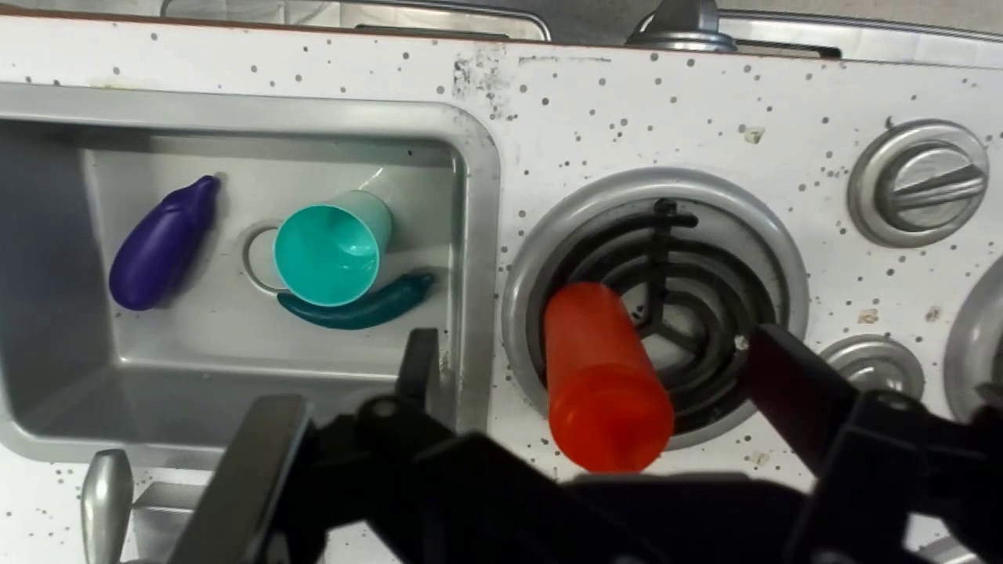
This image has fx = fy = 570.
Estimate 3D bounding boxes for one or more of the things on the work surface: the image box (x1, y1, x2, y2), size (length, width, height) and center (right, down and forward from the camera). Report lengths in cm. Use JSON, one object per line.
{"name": "silver stove knob", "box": [848, 120, 989, 248], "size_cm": [5.0, 4.6, 1.9], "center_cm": [16.4, -3.8, 22.7]}

